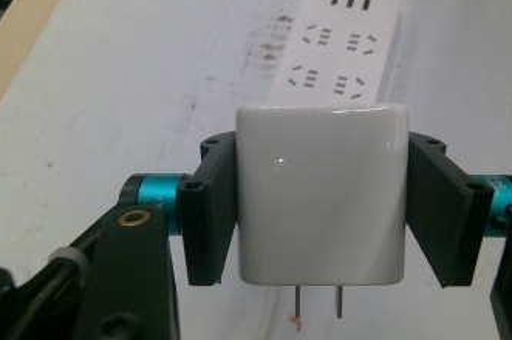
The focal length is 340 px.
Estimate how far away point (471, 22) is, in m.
0.307
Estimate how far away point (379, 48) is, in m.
0.278
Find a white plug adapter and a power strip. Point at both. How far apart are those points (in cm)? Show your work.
White plug adapter: pixel (322, 155), depth ≈ 9.2 cm
Power strip: pixel (331, 68), depth ≈ 27.8 cm
Gap in the image plane ≈ 7.6 cm
Depth gap = 27.8 - 9.2 = 18.6 cm
Total distance = √(gap in the image plane² + depth gap²) = √(7.6² + 18.6²) = 20.1 cm
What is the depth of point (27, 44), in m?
0.366
